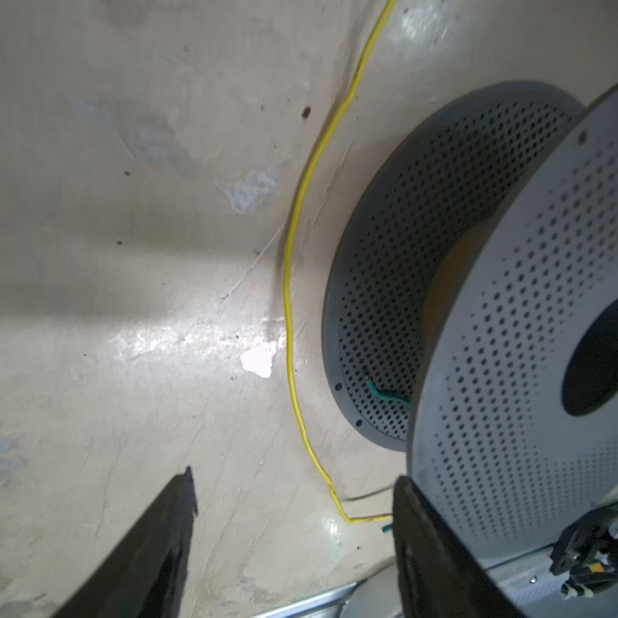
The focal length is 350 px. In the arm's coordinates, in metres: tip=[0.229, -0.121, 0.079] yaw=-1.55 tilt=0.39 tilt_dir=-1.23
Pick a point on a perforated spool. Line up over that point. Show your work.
Perforated spool: pixel (594, 214)
Spot straight below the gripper: (234, 368)
Error right in the picture ≈ 0.097 m
Error up in the picture ≈ 0.067 m
Picture right, in the arm's axes = (cos(yaw), sin(yaw)) = (cos(-1.55), sin(-1.55)) = (0.021, -1.000)
Picture up, in the arm's axes = (-sin(yaw), cos(yaw)) = (1.000, 0.021)
Move = error right · picture right + error up · picture up = 0.097 · (0.021, -1.000) + 0.067 · (1.000, 0.021) = (0.069, -0.096) m
Target = tip + move = (0.229, -0.121) + (0.069, -0.096) = (0.298, -0.217) m
Distance to move = √(0.069² + (-0.096)²) = 0.118 m
Lined up already (within 0.02 m)? 0.118 ≥ 0.02, so no
